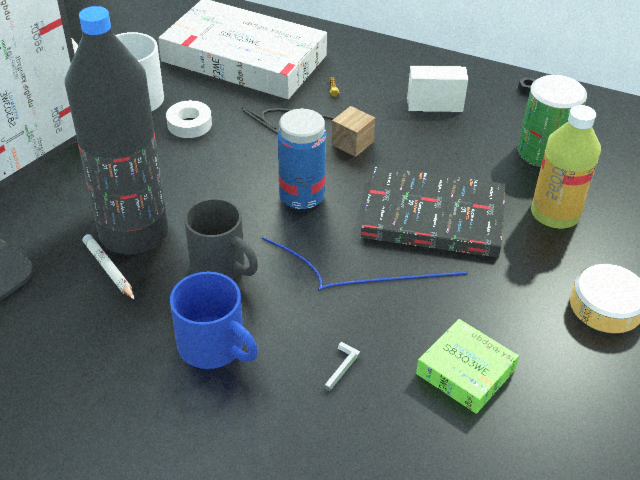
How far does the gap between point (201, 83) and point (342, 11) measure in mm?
467

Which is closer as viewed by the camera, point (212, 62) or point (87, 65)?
point (87, 65)

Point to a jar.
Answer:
(301,158)

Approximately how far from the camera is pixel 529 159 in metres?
1.236

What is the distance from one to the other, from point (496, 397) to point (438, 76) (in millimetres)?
523

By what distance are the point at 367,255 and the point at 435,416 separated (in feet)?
0.807

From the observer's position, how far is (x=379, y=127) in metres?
1.298

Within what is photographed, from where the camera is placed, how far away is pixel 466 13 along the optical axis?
1.619 m

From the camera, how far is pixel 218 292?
3.286ft

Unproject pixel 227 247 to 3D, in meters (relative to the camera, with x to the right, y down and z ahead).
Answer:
(-0.108, 0.009, 1.041)

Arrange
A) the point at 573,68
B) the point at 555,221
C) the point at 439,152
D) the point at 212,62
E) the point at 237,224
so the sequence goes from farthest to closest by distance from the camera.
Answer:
the point at 573,68 → the point at 212,62 → the point at 439,152 → the point at 555,221 → the point at 237,224

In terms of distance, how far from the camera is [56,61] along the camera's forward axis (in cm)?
105.5

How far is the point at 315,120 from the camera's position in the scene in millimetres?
1102

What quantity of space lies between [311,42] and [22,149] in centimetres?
49.9

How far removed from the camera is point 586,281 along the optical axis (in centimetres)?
103.9

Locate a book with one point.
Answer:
(435, 211)

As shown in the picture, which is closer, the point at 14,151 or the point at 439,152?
the point at 14,151

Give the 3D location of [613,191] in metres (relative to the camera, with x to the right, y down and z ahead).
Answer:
(0.398, -0.066, 1.206)

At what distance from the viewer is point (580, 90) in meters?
1.183
